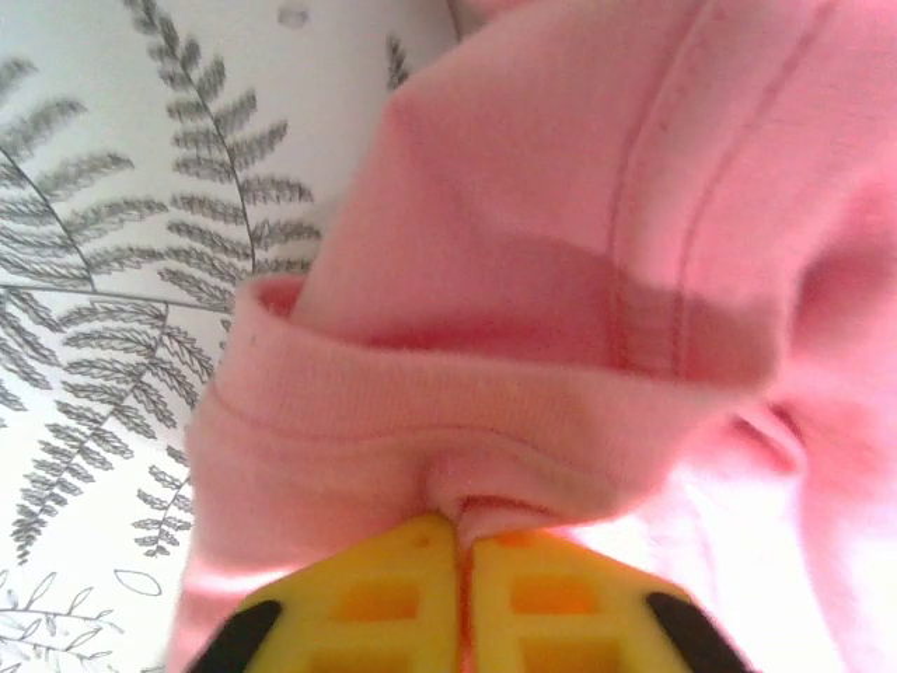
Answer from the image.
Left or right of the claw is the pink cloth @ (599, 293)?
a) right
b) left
a)
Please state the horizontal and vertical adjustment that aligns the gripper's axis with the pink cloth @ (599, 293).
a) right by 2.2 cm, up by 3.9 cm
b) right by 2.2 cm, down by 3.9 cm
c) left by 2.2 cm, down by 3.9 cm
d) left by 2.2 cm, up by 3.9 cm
a)
